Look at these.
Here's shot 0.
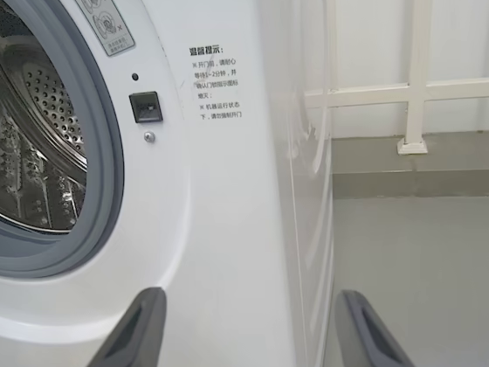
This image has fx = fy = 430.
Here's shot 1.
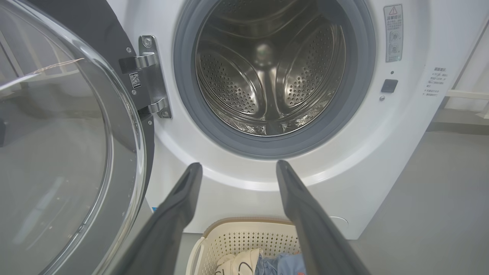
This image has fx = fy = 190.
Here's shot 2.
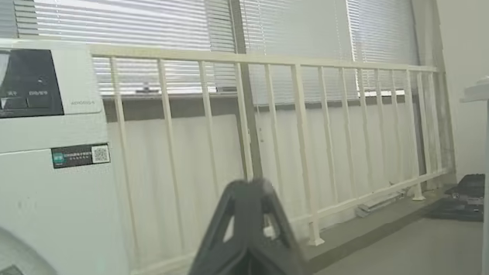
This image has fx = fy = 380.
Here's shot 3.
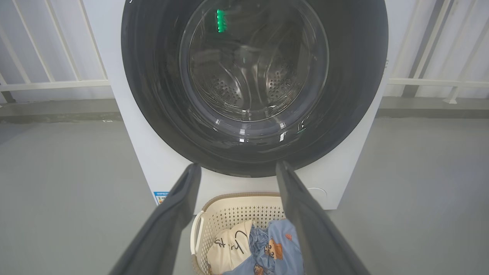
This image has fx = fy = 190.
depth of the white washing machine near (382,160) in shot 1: 0.368 meters.
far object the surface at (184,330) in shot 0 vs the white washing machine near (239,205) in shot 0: The surface at (184,330) in shot 0.
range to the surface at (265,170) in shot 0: 0.307 meters.
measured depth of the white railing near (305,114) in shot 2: 1.725 meters.
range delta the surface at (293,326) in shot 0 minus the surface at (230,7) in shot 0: 0.109 meters.
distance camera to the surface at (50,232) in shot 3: 0.569 meters.
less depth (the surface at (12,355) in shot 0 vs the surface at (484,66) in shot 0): The surface at (12,355) in shot 0.
